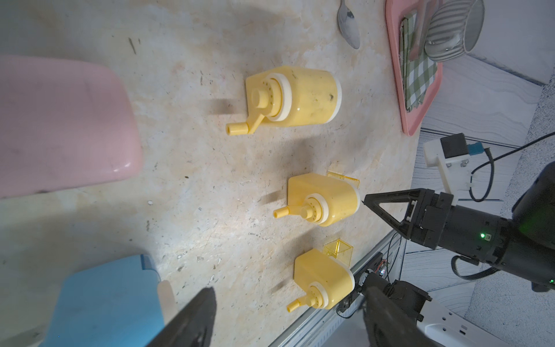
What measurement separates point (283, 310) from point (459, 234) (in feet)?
0.938

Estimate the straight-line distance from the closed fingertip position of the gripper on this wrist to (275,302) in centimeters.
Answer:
27.3

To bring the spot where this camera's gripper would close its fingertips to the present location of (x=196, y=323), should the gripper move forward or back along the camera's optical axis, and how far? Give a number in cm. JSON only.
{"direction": "back", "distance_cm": 2.2}

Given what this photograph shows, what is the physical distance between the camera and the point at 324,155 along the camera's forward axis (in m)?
0.323

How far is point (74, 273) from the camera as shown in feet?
0.506

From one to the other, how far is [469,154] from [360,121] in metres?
0.167

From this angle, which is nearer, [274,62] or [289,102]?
[289,102]

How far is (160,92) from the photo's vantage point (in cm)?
16.3

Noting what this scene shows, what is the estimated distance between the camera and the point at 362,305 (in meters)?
0.576

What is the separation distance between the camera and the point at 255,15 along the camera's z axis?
0.650 ft

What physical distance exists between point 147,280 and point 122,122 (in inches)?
4.52

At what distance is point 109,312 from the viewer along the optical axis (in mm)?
125

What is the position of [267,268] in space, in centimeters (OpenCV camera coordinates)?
(-2.0, 12.9, 29.7)

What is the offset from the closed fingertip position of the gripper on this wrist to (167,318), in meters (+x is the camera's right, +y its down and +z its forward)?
(-0.078, 0.039, 0.038)

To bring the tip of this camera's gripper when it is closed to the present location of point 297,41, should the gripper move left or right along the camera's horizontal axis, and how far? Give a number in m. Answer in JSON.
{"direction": "right", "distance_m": 0.021}

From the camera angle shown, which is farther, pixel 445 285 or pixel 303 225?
pixel 445 285

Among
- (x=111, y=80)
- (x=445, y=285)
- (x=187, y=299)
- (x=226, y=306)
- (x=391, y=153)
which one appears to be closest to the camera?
(x=111, y=80)

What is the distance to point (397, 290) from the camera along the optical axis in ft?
1.432

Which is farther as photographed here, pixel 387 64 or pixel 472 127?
pixel 472 127

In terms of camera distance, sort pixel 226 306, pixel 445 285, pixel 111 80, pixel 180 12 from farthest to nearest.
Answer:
1. pixel 445 285
2. pixel 226 306
3. pixel 180 12
4. pixel 111 80

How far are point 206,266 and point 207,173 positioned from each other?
104 mm

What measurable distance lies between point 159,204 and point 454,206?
341mm

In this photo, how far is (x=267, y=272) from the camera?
0.298 meters

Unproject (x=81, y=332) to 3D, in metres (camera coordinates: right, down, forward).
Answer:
(-0.118, 0.085, 0.115)

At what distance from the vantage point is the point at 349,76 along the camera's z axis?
0.316 meters

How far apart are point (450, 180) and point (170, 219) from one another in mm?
339

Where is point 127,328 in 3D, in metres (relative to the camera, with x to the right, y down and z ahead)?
(-0.097, 0.088, 0.122)
